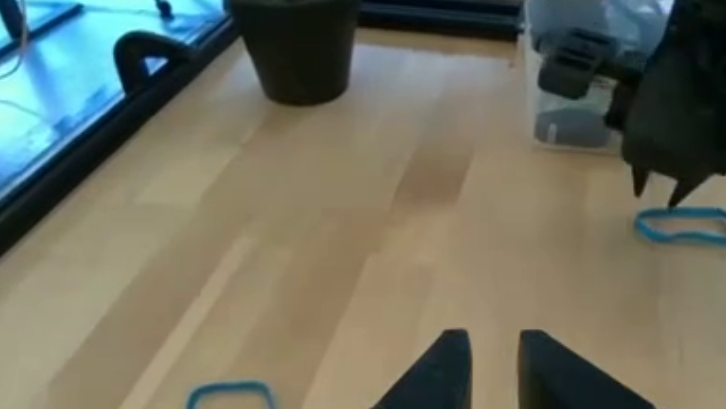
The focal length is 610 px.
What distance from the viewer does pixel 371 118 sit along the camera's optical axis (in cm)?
56.0

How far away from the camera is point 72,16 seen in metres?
3.207

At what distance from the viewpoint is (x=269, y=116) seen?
1.870 ft

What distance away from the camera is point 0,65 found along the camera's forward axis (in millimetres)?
2800

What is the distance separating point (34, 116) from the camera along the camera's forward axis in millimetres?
2437

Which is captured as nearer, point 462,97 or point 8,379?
point 8,379

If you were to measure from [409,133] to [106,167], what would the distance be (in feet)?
0.818

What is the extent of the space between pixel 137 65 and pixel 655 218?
0.501 m

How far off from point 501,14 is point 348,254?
40.8 cm

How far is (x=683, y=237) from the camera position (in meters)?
0.412

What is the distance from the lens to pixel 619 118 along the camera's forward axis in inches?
14.42

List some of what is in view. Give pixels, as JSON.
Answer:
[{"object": "band", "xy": [687, 226]}]

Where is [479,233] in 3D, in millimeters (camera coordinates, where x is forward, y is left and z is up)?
(427, -82, -21)

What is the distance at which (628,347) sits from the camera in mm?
341

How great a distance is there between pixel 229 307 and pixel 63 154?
0.215 meters

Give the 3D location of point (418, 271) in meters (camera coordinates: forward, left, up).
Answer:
(0.401, -0.037, -0.044)

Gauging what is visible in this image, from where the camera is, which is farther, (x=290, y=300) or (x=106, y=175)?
(x=106, y=175)

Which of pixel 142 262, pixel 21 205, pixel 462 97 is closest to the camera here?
pixel 142 262
